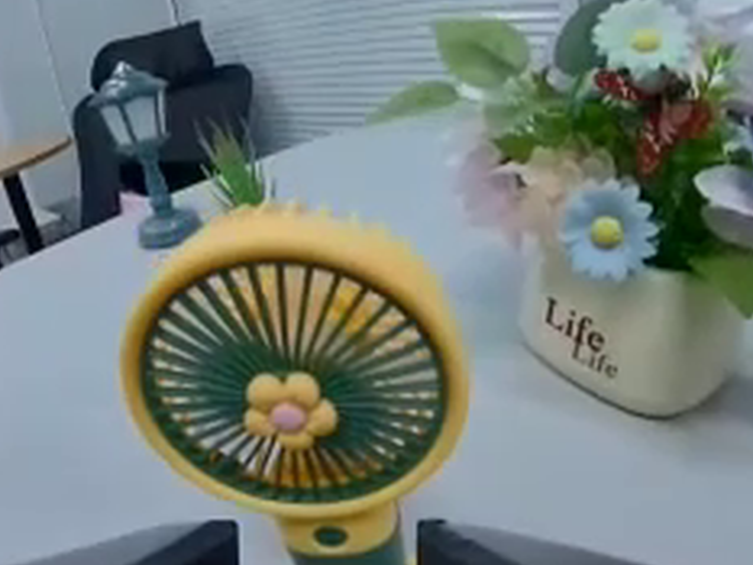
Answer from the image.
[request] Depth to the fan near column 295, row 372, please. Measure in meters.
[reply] about 0.104 meters
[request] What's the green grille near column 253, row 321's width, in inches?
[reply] about 2.6 inches
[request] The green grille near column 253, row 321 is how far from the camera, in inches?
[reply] about 4.0 inches
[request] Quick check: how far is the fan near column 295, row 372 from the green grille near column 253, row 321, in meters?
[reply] about 0.014 meters
